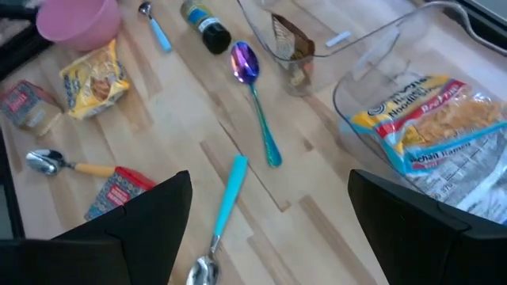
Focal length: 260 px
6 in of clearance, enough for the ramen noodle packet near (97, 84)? Yes.
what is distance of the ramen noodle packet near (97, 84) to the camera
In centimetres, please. Roughly 42.6 cm.
